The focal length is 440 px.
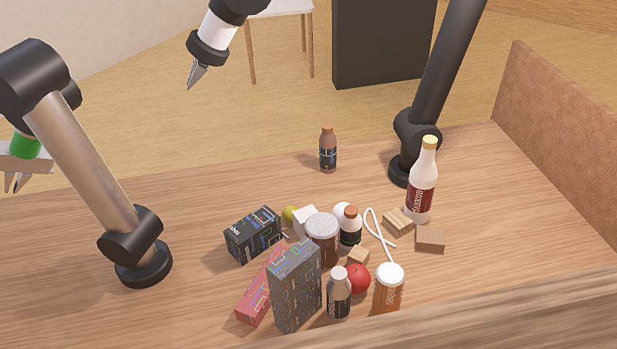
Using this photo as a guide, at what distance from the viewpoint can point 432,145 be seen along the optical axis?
889 millimetres

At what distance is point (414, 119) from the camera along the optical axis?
101.3 cm

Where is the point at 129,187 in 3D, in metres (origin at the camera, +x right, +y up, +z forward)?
(-0.477, -0.035, 1.164)

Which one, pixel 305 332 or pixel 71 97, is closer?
pixel 305 332

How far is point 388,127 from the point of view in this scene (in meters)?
2.413

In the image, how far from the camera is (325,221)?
0.901 m

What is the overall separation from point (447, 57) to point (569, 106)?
0.346 m

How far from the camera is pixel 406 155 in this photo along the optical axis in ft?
3.542

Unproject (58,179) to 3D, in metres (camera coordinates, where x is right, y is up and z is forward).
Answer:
(-1.258, -0.025, 2.193)

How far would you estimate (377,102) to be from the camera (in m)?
2.604

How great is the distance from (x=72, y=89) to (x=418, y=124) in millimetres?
718

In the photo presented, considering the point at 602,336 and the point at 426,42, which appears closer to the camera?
the point at 602,336

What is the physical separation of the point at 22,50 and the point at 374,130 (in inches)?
75.38

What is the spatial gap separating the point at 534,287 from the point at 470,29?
705 mm

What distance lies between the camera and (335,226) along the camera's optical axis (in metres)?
0.890

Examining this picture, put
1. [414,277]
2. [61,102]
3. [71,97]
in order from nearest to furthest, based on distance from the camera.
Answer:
[61,102], [71,97], [414,277]

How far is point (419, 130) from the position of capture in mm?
1000
